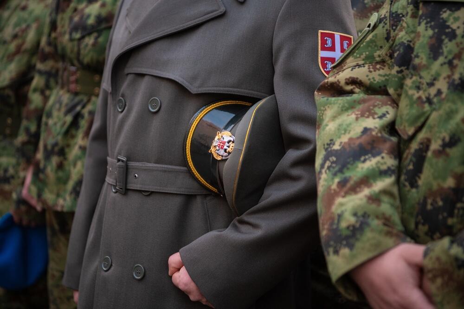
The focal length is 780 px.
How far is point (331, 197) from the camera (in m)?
1.079
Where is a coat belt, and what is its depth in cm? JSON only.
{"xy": [151, 177], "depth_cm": 140.9}
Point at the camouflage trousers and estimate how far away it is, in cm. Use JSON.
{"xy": [58, 258], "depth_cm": 210.9}
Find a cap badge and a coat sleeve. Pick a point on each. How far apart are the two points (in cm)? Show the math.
Cap badge: pixel (222, 145), depth ≈ 133.1 cm
Coat sleeve: pixel (87, 193), depth ≈ 167.4 cm
Offset across the image ≈ 31.0 cm
Depth offset = 167.4 - 133.1 = 34.3 cm
Straight-line distance = √(offset across the image² + depth offset²) = √(31.0² + 34.3²) = 46.2 cm
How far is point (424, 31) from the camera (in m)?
1.095
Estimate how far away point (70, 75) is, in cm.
201.3
